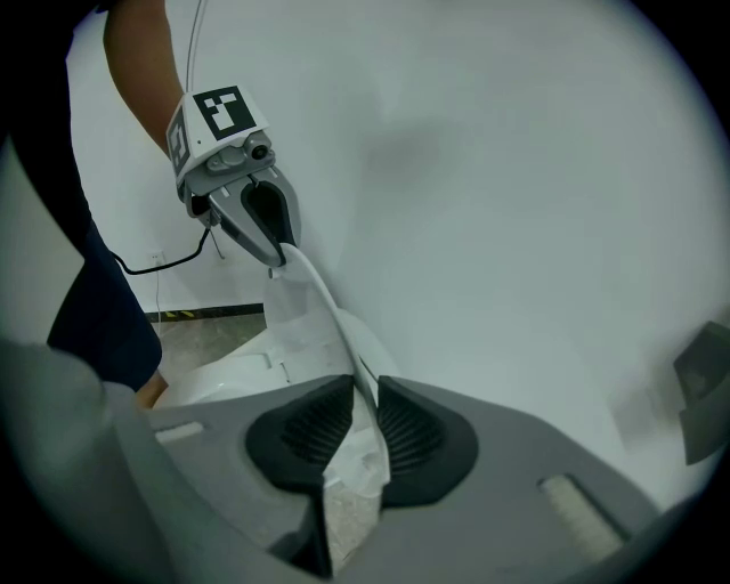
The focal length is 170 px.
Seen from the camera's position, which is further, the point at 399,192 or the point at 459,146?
the point at 399,192

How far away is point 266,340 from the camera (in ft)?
1.426

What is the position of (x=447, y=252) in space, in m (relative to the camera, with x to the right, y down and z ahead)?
(0.217, -0.100, 0.423)

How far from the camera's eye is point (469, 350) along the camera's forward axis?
37.7cm

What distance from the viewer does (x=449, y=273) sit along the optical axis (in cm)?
42.1

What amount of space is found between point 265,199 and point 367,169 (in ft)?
2.269

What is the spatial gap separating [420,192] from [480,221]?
0.225 metres

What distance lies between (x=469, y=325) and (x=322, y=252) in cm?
78.1

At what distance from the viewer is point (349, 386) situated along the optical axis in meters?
0.101

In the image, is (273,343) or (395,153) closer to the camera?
(273,343)

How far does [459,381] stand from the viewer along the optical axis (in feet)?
1.298

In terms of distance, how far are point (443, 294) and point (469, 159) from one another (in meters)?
0.365

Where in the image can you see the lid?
(302, 309)

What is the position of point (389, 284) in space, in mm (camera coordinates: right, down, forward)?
(89, -23, 628)

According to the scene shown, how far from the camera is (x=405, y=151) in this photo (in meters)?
0.508

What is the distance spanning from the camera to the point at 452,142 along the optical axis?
14.20 inches

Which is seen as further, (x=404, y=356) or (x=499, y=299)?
(x=404, y=356)

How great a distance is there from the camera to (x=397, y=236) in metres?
0.580
